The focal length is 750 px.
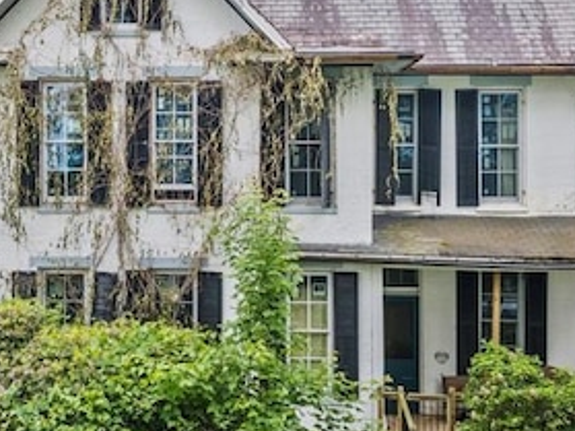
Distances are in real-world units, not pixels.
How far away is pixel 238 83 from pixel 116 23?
7.73 ft

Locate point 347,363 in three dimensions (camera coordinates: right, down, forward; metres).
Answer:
(0.98, 2.50, 13.00)

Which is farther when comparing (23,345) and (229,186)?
(229,186)

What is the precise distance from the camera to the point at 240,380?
29.5 feet

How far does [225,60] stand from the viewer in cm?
1263

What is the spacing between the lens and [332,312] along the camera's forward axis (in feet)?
42.7

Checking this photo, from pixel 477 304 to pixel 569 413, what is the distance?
10.6 feet

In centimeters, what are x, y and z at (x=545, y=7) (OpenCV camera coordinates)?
(502, -412, 1525)

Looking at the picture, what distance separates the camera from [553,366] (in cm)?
1392

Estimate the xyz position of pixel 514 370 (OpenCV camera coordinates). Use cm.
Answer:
(319, 219, 1120)

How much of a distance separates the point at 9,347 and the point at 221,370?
2886mm

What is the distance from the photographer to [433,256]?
41.0 feet

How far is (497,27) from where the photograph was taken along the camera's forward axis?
1490 cm

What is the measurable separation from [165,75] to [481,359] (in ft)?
22.3

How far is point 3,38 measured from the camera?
12508 mm

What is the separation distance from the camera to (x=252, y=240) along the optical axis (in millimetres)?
10381

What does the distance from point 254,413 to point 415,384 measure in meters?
6.01

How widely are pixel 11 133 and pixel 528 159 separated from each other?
947cm

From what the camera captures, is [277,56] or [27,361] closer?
[27,361]

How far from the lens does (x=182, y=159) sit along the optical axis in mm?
12816

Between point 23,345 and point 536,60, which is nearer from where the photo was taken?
point 23,345
